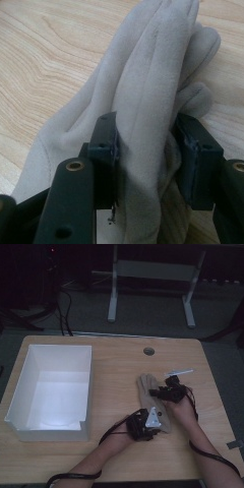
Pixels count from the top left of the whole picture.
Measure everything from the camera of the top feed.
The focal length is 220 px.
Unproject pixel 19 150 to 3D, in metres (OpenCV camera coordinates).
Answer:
(-0.066, 0.018, 0.143)

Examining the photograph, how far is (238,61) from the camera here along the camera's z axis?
0.434 ft

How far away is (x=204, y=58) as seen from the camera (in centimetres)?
10.2

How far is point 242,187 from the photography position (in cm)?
5.9

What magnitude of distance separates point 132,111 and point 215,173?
3.6 centimetres

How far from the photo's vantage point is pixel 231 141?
4.45 inches

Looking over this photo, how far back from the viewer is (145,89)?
0.084m

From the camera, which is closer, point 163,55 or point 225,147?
point 163,55

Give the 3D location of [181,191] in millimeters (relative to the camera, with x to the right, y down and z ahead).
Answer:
(23, 27, 84)

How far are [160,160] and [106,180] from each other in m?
0.021

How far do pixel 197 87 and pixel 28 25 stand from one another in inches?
6.70

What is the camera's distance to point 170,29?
8.2cm

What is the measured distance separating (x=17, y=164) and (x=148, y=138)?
0.098 meters

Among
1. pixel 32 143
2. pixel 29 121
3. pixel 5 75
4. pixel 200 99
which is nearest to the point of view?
pixel 200 99

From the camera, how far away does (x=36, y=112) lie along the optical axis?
15.4 cm

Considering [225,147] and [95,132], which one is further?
[225,147]

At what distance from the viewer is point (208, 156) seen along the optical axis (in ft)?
0.234
